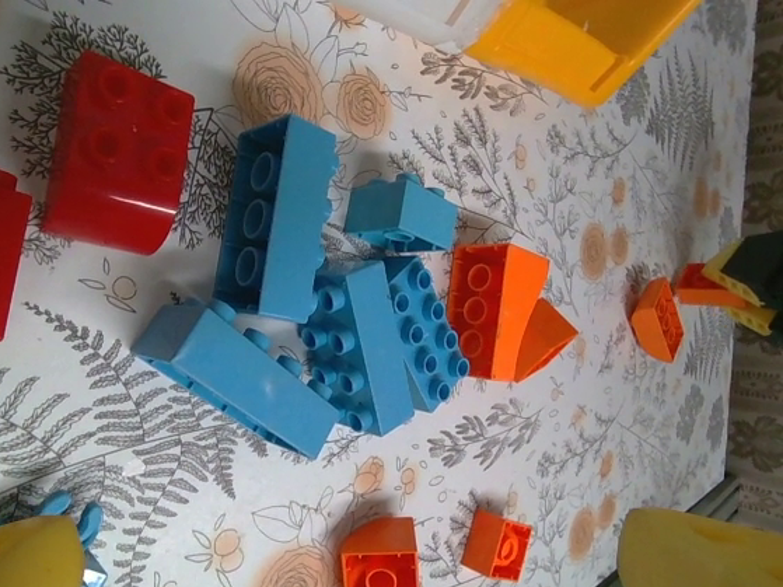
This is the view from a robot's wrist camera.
Q: Moving the center of a region of interest from the red lego at x=125, y=129 over to the long blue brick at x=286, y=161, is the horizontal move to the left or right?
A: right
Q: Going sideways from the left border of the picture to the long blue brick at x=286, y=161, would the path cross the red lego at x=125, y=129's horizontal position?
A: yes
